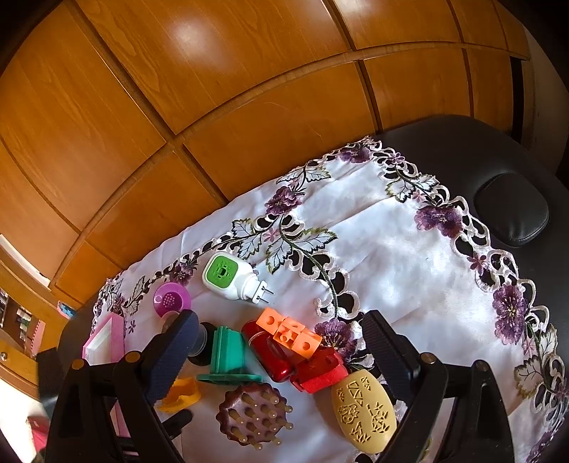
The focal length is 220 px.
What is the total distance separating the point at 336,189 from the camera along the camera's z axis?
0.305 m

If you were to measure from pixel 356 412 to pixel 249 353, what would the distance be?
0.436 feet

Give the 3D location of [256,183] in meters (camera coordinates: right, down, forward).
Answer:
(-0.050, -0.139, 0.455)

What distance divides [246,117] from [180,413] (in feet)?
1.489

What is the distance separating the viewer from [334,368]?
14.8 cm

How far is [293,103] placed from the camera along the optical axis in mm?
344

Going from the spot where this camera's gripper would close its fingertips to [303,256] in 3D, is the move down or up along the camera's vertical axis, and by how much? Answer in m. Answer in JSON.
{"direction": "up", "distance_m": 0.027}

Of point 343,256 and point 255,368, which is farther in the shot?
point 343,256

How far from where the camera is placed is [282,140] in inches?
15.53

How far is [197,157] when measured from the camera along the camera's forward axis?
38.3 cm

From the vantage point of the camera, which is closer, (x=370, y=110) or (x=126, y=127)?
(x=126, y=127)

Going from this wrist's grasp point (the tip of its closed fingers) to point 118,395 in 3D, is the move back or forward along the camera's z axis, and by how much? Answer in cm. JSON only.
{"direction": "back", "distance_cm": 8.6}

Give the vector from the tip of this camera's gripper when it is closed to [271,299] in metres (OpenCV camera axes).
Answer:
(-0.011, 0.023, 0.121)

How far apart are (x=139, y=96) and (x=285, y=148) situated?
312mm

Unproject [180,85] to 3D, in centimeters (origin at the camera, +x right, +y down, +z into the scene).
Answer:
(-17.3, -28.5, 27.4)

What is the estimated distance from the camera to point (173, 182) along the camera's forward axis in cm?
40.7

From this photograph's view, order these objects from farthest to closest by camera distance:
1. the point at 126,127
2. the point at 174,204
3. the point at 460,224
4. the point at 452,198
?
1. the point at 174,204
2. the point at 126,127
3. the point at 452,198
4. the point at 460,224

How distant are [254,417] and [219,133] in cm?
42.7

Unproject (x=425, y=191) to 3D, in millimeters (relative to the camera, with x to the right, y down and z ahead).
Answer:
(192, -76, 235)

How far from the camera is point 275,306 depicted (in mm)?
243

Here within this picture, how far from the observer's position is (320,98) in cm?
34.2

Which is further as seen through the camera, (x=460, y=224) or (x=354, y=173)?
(x=354, y=173)

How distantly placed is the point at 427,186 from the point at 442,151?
0.338 feet

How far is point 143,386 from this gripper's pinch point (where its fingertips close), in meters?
0.090

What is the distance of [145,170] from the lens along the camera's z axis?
36.8 centimetres

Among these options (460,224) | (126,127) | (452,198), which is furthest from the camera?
(126,127)

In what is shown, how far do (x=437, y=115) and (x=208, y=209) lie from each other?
0.627 metres
